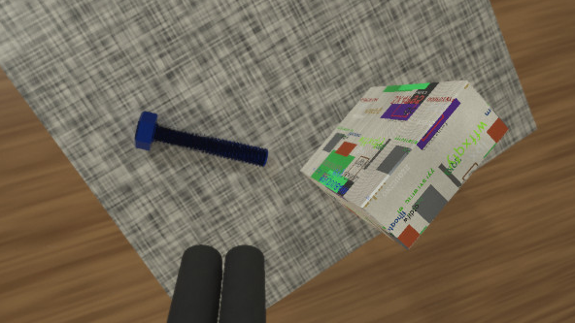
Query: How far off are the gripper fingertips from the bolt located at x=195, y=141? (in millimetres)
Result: That's about 98 millimetres.
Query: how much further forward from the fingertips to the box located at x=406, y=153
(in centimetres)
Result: Roughly 4.0 centimetres.
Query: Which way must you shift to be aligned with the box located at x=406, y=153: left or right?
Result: Looks like right.
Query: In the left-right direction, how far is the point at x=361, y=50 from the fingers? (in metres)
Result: Close to 0.080 metres to the right.
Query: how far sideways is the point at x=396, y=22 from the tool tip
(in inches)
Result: About 4.1 inches to the right.
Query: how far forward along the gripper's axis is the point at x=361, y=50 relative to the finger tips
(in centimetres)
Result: 14.5 centimetres along the approach axis.
